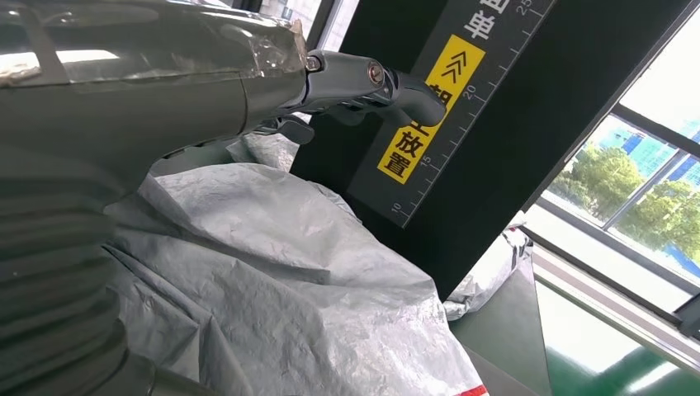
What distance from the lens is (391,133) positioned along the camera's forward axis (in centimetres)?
18.9

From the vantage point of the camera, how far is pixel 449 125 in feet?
0.578
